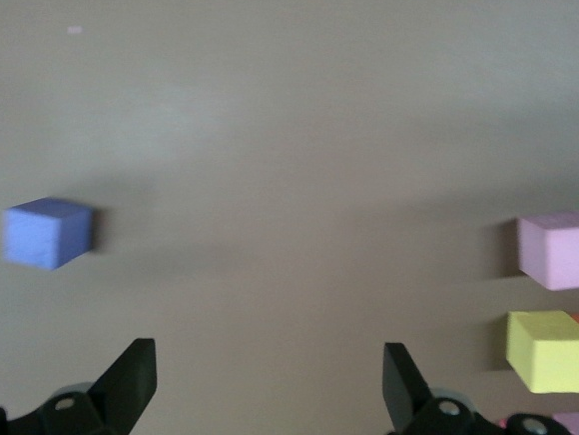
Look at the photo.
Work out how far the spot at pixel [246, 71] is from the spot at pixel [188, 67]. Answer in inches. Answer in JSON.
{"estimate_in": 2.5}
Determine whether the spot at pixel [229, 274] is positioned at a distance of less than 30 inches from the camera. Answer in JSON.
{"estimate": true}
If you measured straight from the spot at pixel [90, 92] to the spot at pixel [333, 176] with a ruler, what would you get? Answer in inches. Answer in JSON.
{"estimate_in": 11.5}
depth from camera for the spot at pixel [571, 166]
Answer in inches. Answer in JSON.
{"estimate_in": 16.0}
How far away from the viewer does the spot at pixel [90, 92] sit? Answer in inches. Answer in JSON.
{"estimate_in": 17.3}
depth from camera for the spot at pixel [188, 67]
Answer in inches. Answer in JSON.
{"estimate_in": 16.6}
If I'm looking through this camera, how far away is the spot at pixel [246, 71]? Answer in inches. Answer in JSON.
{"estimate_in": 16.4}
